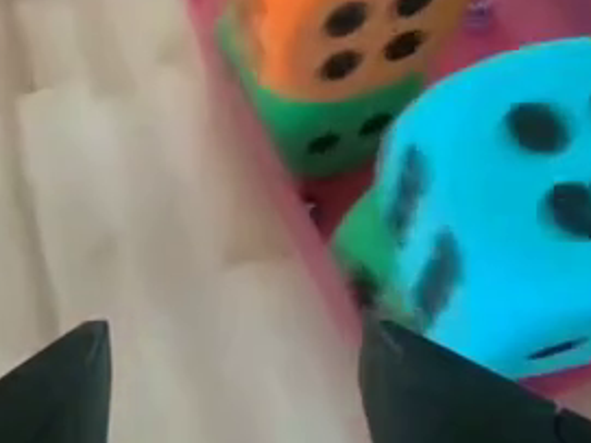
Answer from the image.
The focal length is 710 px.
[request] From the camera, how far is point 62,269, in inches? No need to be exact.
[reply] 14 inches
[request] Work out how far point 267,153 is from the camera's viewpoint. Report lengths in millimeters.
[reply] 335 millimeters
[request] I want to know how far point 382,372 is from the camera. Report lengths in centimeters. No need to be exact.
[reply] 10 centimeters
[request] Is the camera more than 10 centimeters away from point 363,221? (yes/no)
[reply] Yes
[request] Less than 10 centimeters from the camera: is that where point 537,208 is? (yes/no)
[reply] No
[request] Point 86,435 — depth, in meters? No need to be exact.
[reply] 0.08 meters
